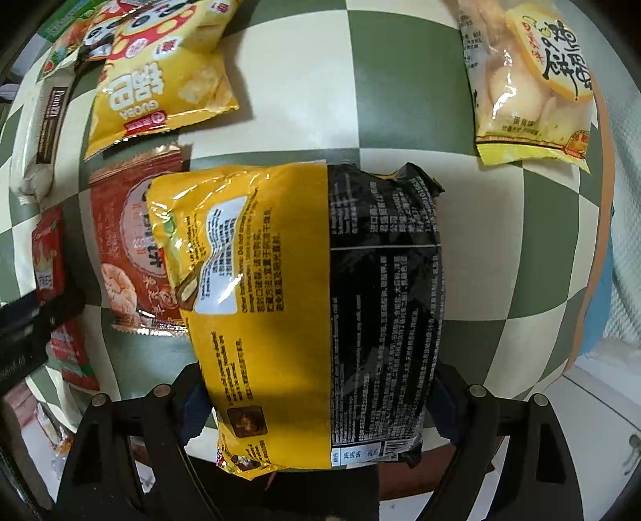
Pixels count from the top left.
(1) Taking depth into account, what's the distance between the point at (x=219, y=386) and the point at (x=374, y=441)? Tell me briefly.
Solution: About 65 millimeters apart.
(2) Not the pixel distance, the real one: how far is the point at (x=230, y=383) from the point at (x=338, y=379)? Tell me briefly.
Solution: Around 37 millimeters.
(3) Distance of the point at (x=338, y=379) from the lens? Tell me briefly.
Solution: It's 76 millimeters away.
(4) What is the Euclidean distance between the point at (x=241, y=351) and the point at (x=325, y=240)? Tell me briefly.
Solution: I'd say 44 millimeters.
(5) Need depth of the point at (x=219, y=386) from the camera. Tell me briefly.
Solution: Depth: 76 millimeters.
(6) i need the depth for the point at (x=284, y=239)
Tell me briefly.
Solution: Close to 70 millimeters.
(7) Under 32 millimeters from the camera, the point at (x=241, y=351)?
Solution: No.
